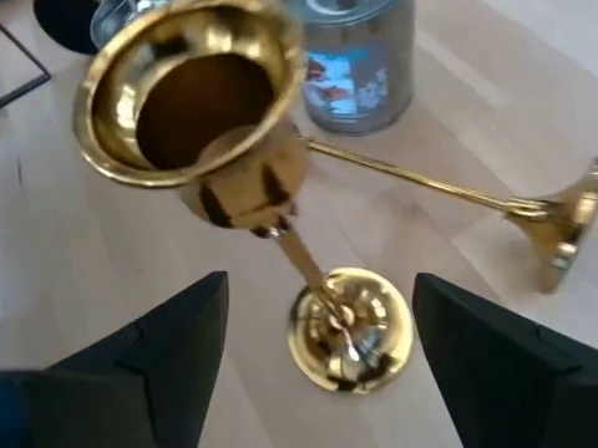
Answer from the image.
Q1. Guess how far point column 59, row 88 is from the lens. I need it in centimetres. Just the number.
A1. 36.9

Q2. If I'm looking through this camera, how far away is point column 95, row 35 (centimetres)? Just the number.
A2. 24.3

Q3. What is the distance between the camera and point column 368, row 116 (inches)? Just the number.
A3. 10.2

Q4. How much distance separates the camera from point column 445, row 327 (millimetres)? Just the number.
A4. 89

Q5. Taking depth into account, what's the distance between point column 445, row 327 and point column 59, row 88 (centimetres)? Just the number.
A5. 40.9

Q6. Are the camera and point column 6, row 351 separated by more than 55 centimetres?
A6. nope

